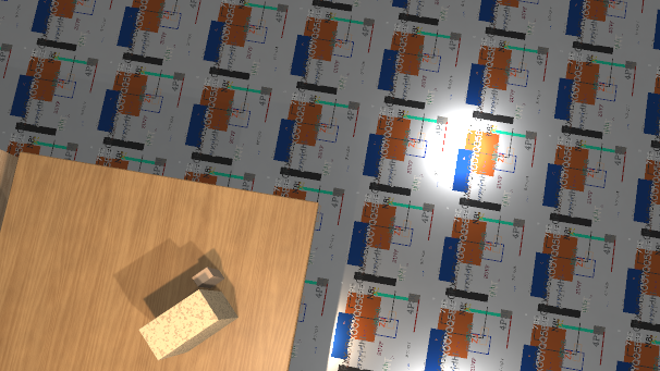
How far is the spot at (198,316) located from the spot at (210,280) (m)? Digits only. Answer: 0.118
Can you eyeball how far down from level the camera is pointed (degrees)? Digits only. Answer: 79
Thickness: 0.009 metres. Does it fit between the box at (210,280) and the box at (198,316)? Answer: yes
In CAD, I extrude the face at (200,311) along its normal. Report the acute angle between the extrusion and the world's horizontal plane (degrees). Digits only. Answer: 90
